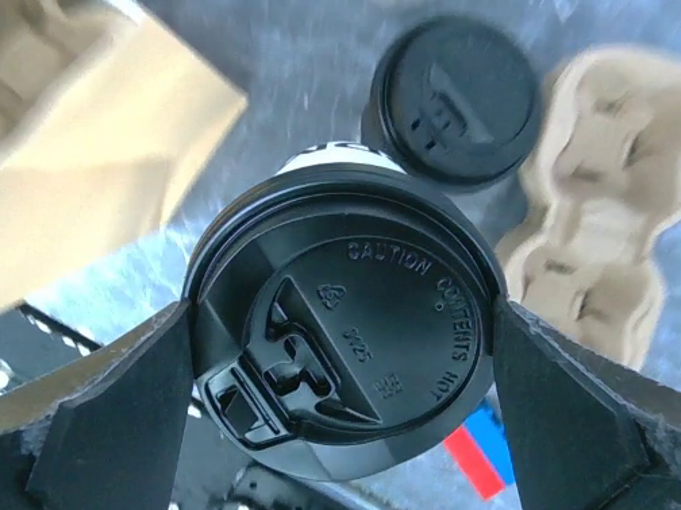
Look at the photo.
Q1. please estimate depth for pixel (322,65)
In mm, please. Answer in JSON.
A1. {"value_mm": 394}

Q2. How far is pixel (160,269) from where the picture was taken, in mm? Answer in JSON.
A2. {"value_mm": 417}

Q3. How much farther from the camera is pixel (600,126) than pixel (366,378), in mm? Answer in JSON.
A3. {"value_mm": 227}

